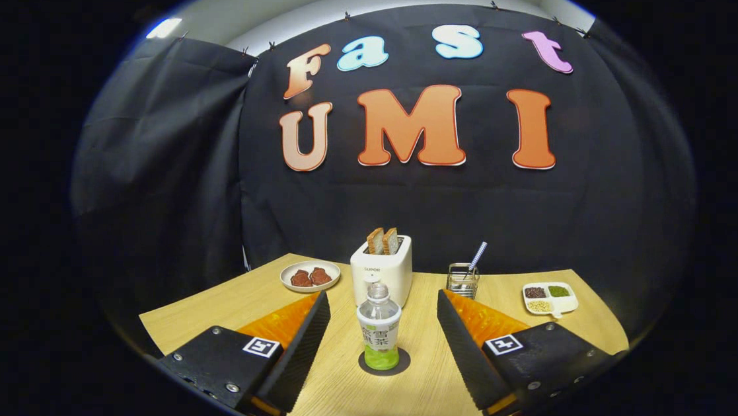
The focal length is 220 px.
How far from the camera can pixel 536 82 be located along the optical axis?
0.409 m

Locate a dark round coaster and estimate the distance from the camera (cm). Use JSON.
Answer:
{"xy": [403, 364], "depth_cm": 25.5}

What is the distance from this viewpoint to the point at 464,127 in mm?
543

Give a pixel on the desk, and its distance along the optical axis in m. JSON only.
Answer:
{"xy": [220, 307], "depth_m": 0.382}

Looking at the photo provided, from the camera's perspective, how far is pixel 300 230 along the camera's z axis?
0.871m

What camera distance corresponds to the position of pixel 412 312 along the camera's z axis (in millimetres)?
404

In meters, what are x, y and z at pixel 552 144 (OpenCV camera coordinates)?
(0.532, -0.215, 0.438)

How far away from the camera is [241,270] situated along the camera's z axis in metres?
0.961

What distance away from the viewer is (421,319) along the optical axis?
376 millimetres

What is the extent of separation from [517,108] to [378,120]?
0.446 m

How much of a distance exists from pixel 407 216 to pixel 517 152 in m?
0.405

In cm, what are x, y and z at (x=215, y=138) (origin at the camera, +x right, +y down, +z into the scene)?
(-79.4, -40.1, 85.0)

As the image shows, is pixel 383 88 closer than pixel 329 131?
Yes

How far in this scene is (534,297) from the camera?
358 mm

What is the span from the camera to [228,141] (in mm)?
917

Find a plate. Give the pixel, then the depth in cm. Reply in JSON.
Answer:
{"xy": [310, 276], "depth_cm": 58.4}

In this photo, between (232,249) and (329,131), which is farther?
(232,249)

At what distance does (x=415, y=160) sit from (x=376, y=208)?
8.38 inches

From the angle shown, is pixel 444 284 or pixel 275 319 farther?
pixel 444 284

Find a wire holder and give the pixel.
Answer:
[462, 280]

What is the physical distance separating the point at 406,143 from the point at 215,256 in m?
1.029
